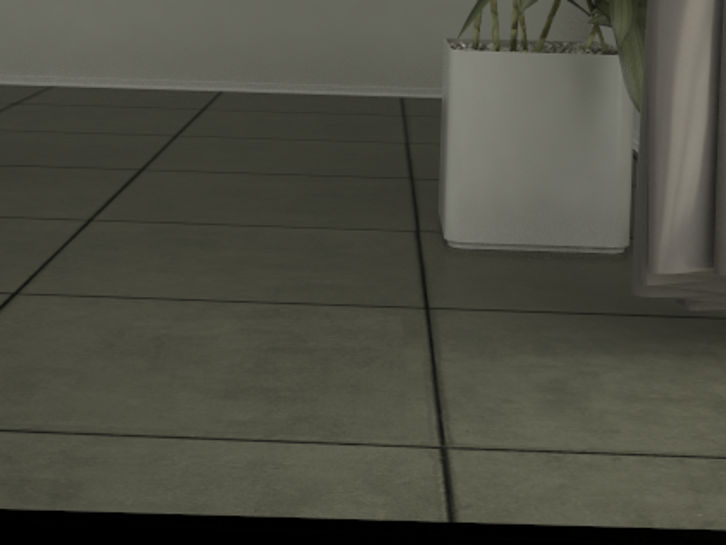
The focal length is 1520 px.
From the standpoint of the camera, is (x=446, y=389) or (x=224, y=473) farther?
(x=446, y=389)

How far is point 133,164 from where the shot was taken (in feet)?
11.7

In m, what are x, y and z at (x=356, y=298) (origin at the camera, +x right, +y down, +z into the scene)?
(-0.01, 0.04, 2.36)

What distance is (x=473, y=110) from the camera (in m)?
2.69

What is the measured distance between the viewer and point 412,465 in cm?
166

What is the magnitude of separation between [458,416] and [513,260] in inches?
34.5

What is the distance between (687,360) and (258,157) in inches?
72.0

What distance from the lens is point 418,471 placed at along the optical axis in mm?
1640

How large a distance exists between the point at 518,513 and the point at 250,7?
12.5 feet

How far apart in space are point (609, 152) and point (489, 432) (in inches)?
41.2

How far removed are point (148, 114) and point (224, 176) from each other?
1138 millimetres

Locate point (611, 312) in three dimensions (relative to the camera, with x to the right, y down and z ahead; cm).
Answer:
(37, 6, 233)

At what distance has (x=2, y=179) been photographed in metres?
3.30

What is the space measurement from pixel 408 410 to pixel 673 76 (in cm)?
57

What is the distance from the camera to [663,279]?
209cm

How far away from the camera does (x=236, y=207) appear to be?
121 inches

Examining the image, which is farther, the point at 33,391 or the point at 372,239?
the point at 372,239

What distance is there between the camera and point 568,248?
2.74 metres

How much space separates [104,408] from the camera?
1807 millimetres

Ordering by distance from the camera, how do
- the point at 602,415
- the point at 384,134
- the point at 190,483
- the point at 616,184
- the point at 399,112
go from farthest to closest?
the point at 399,112
the point at 384,134
the point at 616,184
the point at 602,415
the point at 190,483

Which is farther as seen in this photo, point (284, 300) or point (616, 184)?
point (616, 184)

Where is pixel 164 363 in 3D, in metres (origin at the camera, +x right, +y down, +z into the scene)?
(-0.25, 0.11, 1.99)

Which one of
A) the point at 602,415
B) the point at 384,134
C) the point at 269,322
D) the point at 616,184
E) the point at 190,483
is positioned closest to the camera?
the point at 190,483
